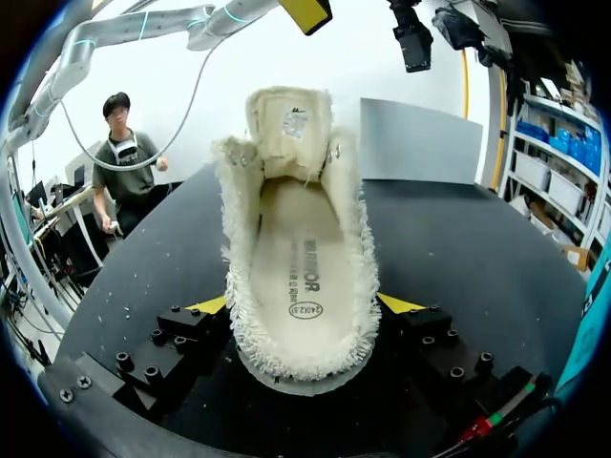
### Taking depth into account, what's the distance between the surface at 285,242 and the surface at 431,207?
~21.4 centimeters.

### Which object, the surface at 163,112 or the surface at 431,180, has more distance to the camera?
The surface at 163,112.

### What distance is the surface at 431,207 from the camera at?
~23.9 centimeters.

